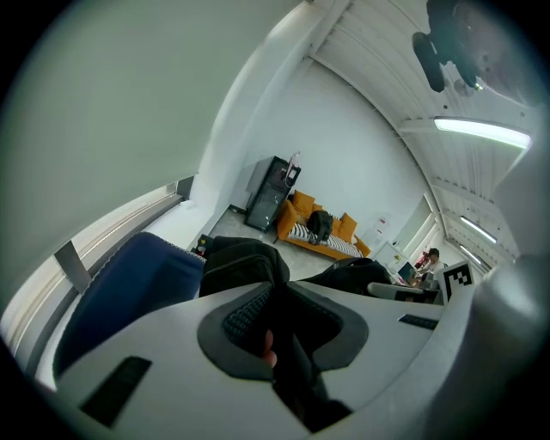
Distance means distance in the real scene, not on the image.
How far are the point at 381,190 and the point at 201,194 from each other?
285.6cm

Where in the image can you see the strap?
(288, 345)

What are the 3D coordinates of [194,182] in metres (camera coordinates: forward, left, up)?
(0.885, 0.628, 0.285)

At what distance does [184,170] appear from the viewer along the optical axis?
63.7 cm

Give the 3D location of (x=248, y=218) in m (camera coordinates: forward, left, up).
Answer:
(1.762, 0.376, 0.010)

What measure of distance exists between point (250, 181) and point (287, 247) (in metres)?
1.08

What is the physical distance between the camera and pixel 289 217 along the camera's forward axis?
5.279 ft

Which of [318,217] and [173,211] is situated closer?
[173,211]

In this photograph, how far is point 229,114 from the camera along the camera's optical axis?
697 millimetres

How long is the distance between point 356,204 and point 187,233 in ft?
8.23

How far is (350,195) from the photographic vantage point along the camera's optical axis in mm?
2067

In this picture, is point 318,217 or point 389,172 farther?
point 389,172

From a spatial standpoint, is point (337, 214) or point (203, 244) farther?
point (337, 214)

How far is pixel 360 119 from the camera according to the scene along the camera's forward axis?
1489 millimetres

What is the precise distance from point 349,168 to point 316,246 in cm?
134.9

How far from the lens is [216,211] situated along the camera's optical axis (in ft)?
3.81

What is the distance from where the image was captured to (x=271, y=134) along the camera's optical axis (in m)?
1.57

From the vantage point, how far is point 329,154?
1.74m
